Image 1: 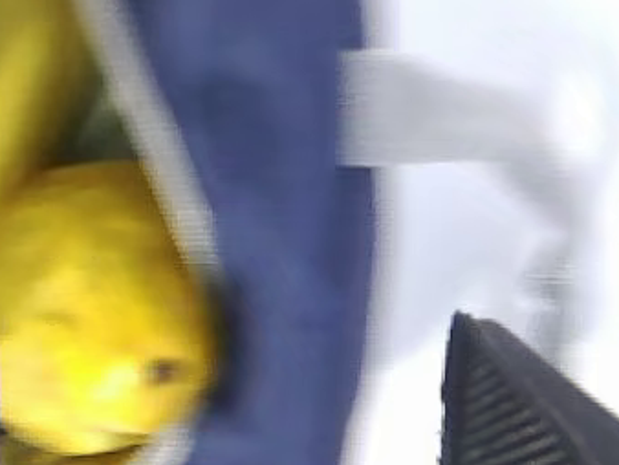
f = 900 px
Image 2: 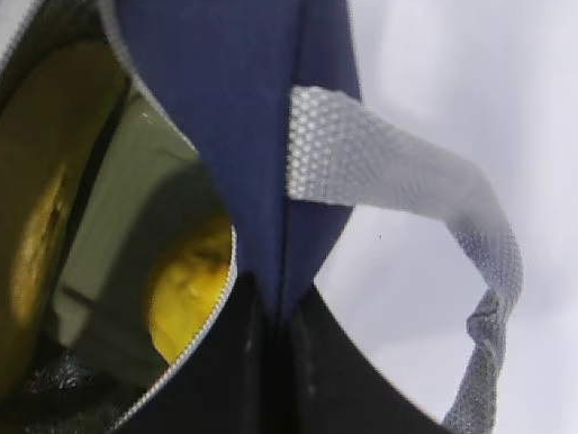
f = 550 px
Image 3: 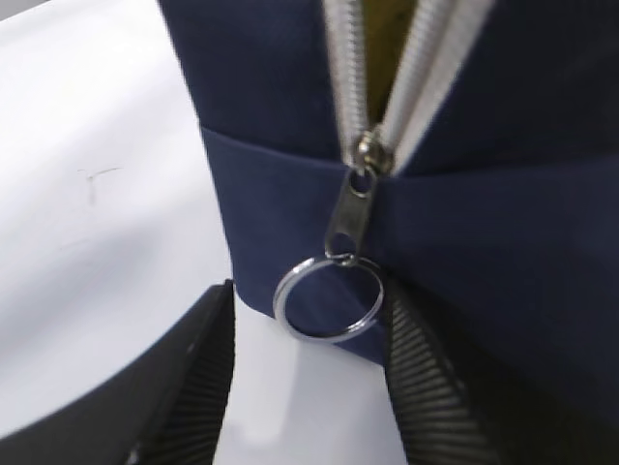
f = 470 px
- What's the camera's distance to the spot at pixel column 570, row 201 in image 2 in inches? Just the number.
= 12.7
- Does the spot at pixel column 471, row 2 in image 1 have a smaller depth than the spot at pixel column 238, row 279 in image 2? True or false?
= False.
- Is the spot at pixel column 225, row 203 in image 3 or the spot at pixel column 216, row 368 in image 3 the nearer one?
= spot at pixel column 216, row 368 in image 3
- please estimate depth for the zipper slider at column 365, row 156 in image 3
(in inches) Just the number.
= 3.8
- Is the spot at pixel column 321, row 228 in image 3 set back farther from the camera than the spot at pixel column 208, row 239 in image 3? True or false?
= False.
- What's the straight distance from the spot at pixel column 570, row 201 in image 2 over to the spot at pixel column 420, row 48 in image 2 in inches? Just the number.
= 4.9
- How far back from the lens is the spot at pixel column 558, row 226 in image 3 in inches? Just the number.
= 3.9
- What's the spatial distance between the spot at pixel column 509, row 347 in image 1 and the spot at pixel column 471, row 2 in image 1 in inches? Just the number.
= 9.1
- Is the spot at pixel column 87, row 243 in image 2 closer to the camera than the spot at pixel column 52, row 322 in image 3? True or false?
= False.
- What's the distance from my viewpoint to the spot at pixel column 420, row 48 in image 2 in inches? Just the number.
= 12.8
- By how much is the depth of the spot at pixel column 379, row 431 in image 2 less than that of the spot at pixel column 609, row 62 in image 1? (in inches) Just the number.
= 9.0
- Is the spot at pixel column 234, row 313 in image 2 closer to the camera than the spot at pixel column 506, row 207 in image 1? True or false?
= True.
